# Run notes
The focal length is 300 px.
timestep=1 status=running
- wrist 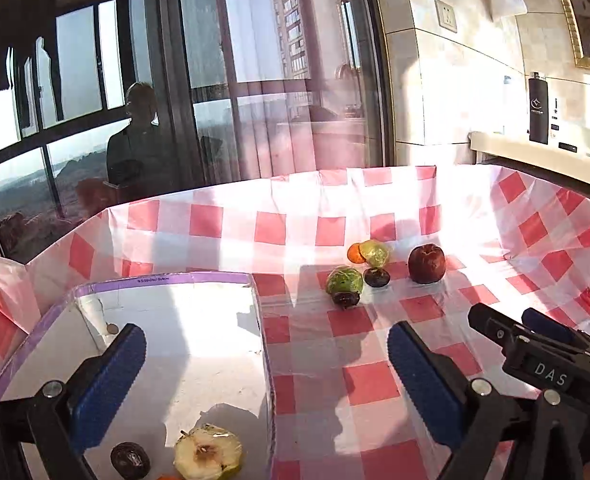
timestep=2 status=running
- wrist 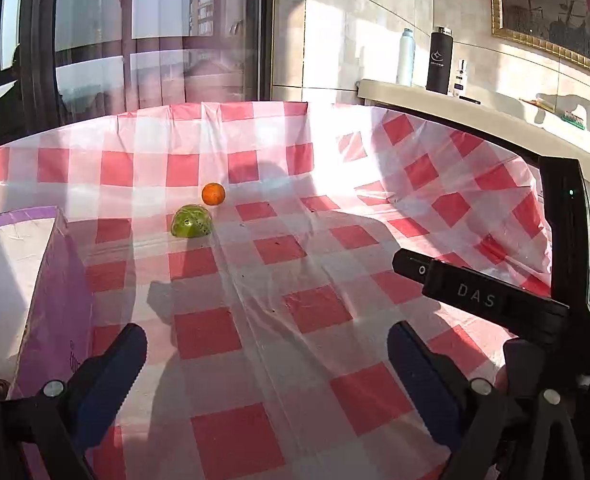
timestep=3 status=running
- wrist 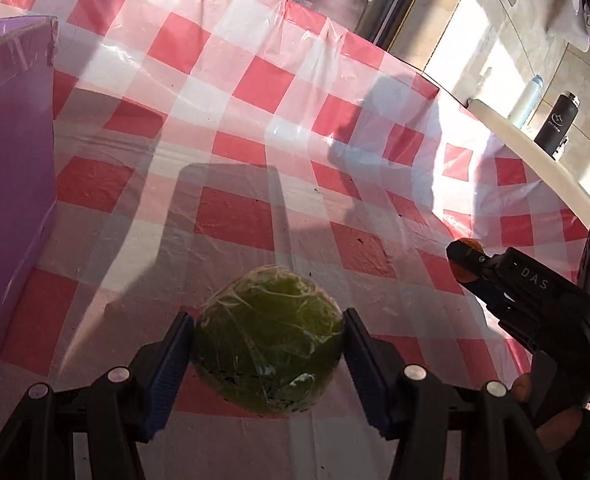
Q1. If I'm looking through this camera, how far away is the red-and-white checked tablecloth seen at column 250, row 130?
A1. 12.9 inches

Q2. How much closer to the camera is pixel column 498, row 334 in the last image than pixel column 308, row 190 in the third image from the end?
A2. 9.5 inches

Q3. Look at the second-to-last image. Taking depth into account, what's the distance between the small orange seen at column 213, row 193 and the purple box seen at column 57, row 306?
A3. 13.2 inches

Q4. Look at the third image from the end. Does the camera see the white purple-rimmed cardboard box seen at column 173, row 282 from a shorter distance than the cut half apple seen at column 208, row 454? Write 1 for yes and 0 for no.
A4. 0

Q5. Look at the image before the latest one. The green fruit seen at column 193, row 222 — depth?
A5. 14.9 inches

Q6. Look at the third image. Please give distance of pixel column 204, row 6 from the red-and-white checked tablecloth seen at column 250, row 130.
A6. 6.2 inches

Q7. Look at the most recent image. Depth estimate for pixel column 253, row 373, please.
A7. 3.3 inches

